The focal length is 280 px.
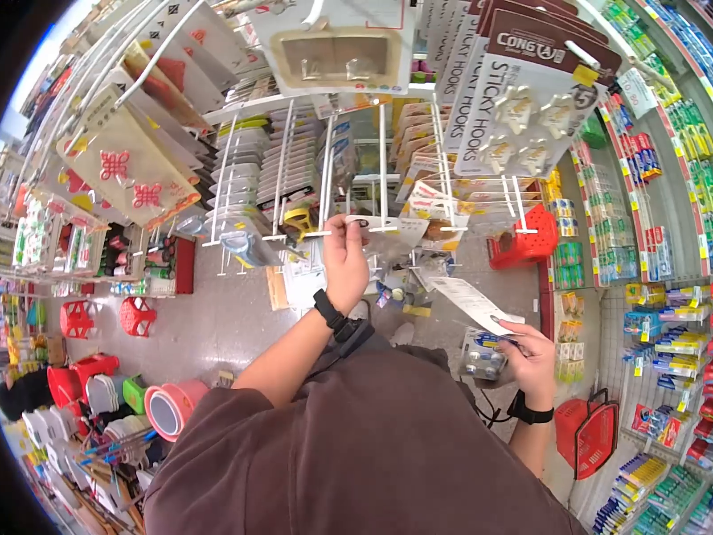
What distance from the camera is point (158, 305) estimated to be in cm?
173.1

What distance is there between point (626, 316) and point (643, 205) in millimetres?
542

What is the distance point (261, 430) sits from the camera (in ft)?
0.740

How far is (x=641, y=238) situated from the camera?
0.642 m

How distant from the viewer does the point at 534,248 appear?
1198 millimetres

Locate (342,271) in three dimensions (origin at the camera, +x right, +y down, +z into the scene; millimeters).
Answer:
(-20, 6, 394)

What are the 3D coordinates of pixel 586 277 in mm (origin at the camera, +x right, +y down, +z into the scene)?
(1323, 48, 1180)

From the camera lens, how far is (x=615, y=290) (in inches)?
42.75

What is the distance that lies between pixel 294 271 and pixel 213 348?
93.5 cm

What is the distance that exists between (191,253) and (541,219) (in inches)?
83.12

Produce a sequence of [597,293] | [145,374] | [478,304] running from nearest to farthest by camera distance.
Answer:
[478,304]
[597,293]
[145,374]

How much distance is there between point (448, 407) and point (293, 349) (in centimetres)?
23.4

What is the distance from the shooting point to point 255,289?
1.624 metres

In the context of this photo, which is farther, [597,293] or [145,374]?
[145,374]

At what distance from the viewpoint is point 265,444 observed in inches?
7.97

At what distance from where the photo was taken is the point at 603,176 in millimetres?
872

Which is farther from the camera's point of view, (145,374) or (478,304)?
(145,374)

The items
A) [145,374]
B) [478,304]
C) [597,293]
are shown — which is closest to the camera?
[478,304]

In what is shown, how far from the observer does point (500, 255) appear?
138.3cm

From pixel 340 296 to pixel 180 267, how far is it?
1.589m

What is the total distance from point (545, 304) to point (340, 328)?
1528 millimetres

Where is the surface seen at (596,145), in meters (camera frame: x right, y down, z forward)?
(1.346, -0.732, 1.009)
